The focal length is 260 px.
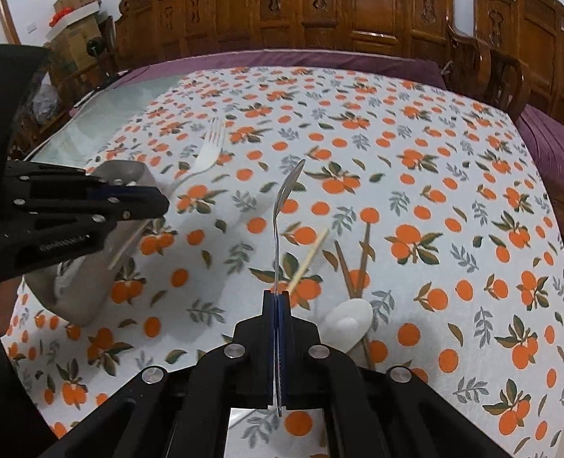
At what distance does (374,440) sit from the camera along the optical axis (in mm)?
43

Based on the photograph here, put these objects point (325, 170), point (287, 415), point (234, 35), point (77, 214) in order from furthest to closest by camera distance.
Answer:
1. point (234, 35)
2. point (325, 170)
3. point (287, 415)
4. point (77, 214)

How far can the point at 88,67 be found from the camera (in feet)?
3.87

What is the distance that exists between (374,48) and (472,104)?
699mm

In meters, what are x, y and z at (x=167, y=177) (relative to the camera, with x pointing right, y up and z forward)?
(-0.162, 0.074, 0.340)

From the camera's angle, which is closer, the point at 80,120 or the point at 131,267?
the point at 131,267

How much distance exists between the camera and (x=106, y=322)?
218 mm

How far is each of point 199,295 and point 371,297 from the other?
0.511ft

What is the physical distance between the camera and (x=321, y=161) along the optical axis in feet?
1.04

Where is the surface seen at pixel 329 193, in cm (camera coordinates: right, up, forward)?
(5.3, 4.0, 28.5)

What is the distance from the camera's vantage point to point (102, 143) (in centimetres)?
47.5

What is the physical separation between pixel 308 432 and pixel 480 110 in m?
0.62

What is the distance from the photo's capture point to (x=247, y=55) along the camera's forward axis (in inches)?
39.31

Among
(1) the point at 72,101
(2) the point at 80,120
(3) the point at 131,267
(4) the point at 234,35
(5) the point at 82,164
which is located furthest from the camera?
(1) the point at 72,101

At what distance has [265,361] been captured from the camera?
7.9cm

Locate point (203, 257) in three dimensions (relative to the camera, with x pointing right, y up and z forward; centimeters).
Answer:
(-7.9, -2.9, 25.4)

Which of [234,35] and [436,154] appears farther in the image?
[234,35]

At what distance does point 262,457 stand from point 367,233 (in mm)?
222

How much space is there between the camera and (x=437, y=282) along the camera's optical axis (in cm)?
20.8

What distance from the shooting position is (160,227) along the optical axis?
286 millimetres

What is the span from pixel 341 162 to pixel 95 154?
49.3 cm

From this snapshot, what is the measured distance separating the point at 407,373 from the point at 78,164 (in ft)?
2.13

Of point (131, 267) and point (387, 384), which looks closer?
point (387, 384)
